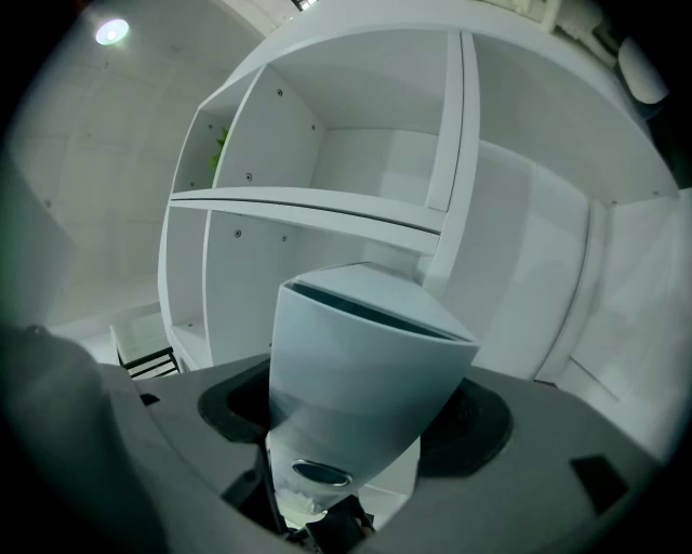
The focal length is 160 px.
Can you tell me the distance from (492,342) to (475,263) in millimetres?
179

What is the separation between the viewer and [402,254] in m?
0.319

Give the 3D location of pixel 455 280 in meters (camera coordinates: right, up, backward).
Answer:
(0.213, -0.009, -0.289)

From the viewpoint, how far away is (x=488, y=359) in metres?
0.274

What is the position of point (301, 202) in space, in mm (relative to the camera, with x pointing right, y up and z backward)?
(-40, 62, -129)

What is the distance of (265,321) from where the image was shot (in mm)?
385

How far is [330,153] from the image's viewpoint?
358 millimetres

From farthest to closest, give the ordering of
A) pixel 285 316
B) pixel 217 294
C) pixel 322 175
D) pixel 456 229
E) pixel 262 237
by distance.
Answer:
pixel 322 175 → pixel 262 237 → pixel 217 294 → pixel 456 229 → pixel 285 316

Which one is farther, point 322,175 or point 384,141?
point 322,175

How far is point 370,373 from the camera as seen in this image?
0.049 m

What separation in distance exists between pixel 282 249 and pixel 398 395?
0.380 meters

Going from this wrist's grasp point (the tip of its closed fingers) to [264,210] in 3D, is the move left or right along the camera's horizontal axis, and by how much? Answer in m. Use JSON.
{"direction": "left", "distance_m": 0.075}

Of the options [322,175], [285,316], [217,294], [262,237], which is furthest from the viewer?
[322,175]

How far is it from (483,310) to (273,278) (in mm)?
470

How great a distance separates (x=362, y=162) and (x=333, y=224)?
31.3 cm

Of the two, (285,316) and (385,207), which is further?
(385,207)

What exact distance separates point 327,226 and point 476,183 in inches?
13.24

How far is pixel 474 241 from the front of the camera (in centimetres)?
26.8

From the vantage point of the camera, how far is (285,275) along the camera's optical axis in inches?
16.11

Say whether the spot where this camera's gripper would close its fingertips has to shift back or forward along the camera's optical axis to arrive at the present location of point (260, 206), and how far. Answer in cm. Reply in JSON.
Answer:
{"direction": "forward", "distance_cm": 4.0}

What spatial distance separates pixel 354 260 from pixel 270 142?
29.3 cm

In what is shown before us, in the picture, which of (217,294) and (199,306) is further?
(199,306)

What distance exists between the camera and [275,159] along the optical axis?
10.42 inches

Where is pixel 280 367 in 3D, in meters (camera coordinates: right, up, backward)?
(-0.026, -0.036, -0.057)

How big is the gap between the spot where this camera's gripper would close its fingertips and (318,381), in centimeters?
5.5

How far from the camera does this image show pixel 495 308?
263mm

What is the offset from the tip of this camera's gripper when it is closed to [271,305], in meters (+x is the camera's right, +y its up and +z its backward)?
(-0.187, -0.022, -0.285)
